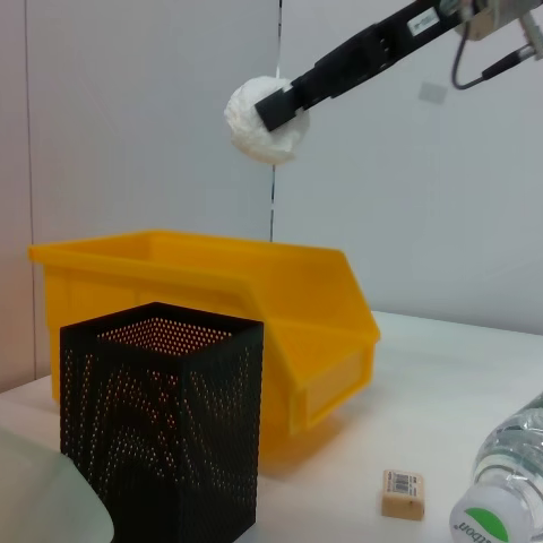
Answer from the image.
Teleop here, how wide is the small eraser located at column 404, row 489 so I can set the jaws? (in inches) Approx. 0.9 inches.
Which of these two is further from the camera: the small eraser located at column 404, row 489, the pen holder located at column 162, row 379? The small eraser.
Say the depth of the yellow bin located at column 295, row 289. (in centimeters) Approx. 53.5 centimeters.
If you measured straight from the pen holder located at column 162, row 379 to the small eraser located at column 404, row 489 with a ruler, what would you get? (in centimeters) Approx. 17.1 centimeters.
